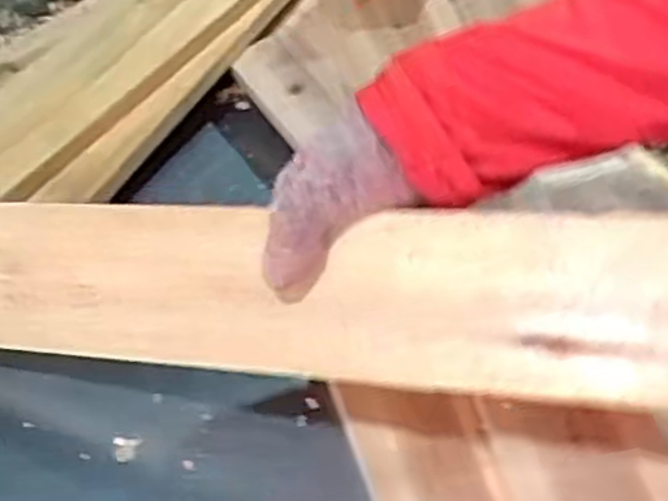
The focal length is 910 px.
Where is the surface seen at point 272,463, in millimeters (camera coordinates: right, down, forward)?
(-33, 115, 485)

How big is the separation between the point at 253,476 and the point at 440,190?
18.7 centimetres

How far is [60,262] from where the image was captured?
47.0 centimetres

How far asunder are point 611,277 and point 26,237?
296mm

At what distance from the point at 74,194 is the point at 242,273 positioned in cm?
20.4

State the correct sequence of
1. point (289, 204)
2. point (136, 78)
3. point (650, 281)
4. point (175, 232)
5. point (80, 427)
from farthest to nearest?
1. point (136, 78)
2. point (80, 427)
3. point (175, 232)
4. point (289, 204)
5. point (650, 281)

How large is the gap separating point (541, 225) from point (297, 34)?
339mm

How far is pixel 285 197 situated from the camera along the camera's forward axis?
0.41m

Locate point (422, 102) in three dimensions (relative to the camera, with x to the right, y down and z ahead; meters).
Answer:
(0.039, -0.065, 0.403)

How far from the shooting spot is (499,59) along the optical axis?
0.40m

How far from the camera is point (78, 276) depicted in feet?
1.53

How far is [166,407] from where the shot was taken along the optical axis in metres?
0.51

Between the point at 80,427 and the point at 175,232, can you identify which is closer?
the point at 175,232

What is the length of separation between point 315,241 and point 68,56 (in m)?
0.32

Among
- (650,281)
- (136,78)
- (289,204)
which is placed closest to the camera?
(650,281)

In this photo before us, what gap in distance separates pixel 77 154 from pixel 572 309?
0.35 m

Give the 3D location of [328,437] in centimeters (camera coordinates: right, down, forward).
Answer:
(-0.3, 10.3, 49.6)

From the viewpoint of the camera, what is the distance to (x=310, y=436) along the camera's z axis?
497mm

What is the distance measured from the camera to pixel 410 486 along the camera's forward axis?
45.6cm

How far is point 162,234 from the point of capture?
452 mm

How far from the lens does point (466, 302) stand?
15.56 inches

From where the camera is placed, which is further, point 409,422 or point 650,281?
point 409,422
